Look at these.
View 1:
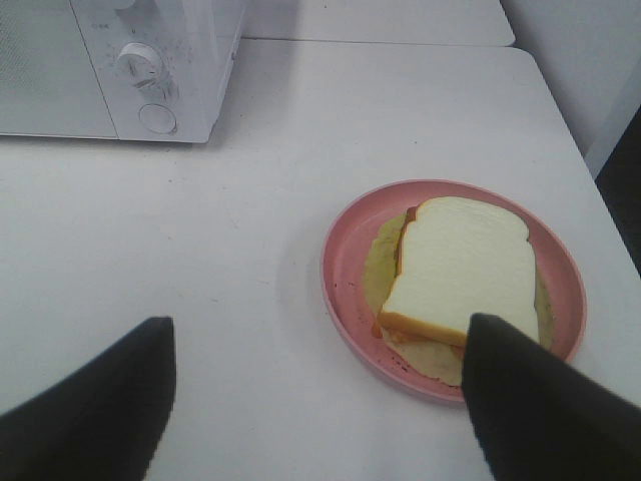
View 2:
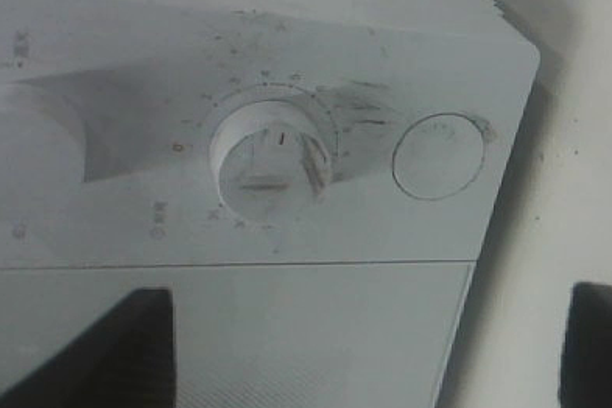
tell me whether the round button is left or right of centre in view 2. Right
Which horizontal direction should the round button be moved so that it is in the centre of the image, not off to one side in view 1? Right
